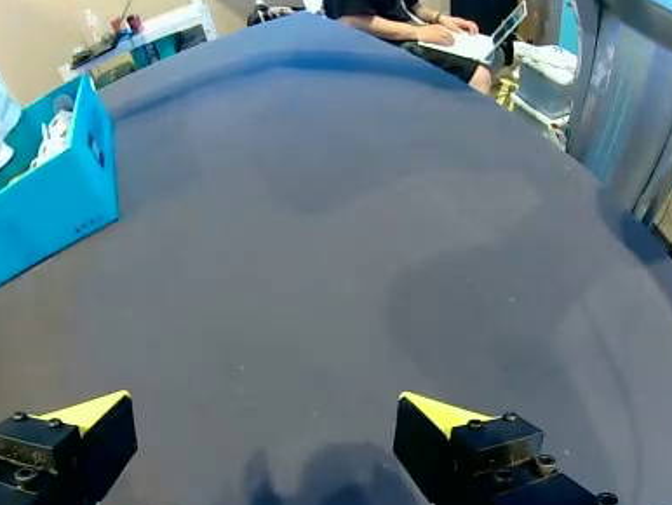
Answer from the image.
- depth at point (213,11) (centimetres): 187.1
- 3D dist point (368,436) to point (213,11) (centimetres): 243.3
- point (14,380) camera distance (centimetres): 30.6
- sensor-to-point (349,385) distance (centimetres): 30.7
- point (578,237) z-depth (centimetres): 38.6
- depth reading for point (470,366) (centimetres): 31.0
